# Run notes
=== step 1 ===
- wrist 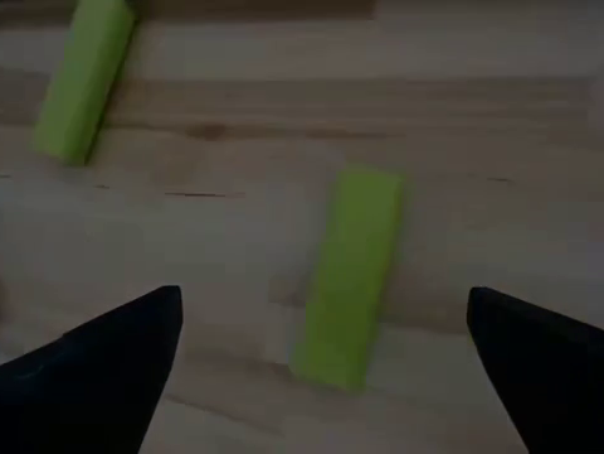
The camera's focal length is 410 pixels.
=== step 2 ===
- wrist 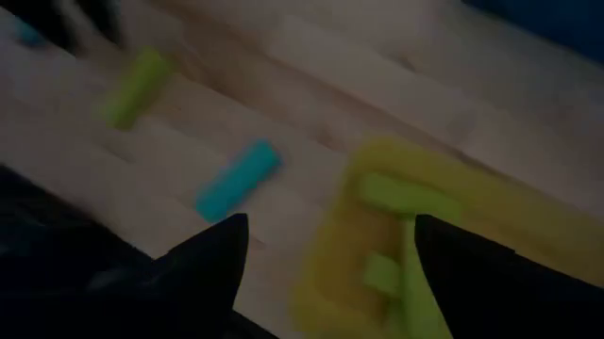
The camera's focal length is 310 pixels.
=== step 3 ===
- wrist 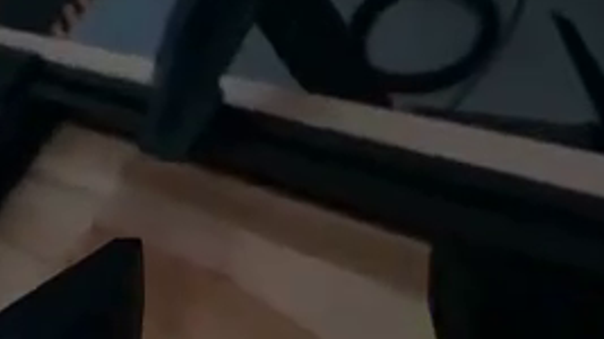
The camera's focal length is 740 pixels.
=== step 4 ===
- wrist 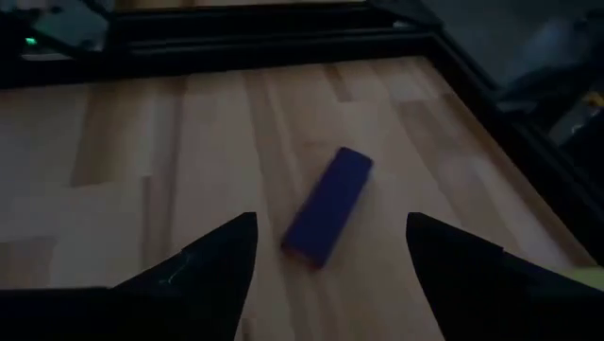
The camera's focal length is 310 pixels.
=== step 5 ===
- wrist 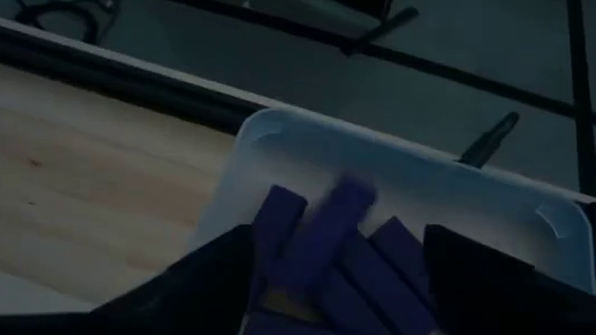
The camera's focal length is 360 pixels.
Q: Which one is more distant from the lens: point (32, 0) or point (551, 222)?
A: point (32, 0)
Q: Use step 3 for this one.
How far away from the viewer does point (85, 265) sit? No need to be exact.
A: 9 centimeters
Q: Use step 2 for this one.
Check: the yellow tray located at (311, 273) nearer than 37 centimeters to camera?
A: yes
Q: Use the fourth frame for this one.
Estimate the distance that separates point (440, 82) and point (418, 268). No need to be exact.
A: 23 centimeters
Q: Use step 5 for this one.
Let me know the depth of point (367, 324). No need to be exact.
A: 18 centimeters
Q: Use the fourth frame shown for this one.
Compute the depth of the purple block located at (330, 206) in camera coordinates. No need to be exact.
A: 17 centimeters
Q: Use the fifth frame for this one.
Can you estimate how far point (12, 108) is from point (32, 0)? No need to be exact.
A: 164 centimeters
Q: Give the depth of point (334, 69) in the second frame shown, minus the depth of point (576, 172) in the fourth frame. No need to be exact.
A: 7 centimeters
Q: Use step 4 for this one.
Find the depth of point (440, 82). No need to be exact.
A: 28 centimeters
